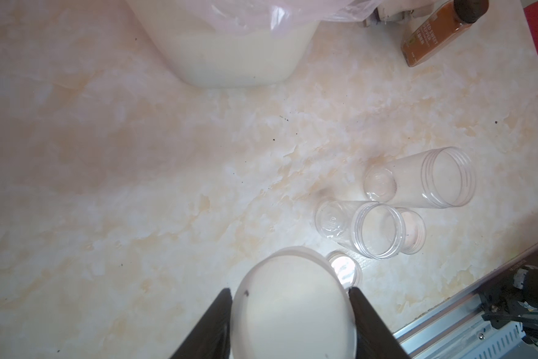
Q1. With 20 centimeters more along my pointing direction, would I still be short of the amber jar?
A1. Yes.

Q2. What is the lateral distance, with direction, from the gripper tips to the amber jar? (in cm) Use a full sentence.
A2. Laterally, the amber jar lies away from the gripper tips by 22.6 centimeters right.

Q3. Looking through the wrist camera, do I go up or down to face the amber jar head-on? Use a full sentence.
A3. Aiming the end effector at the amber jar requires, in the camera image, a move up.

